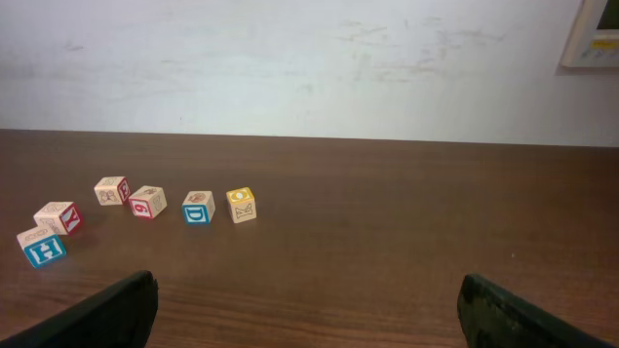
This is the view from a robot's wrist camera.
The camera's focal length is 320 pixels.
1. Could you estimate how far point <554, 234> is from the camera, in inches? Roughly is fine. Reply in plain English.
Looks like 15in.
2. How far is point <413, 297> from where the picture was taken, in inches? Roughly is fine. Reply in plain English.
About 12in from the camera.
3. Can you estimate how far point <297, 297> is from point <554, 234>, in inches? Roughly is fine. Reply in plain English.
It's about 12in.
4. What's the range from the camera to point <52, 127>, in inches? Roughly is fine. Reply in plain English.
It's 27in away.
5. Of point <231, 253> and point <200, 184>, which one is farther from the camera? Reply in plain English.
Point <200, 184> is deeper.
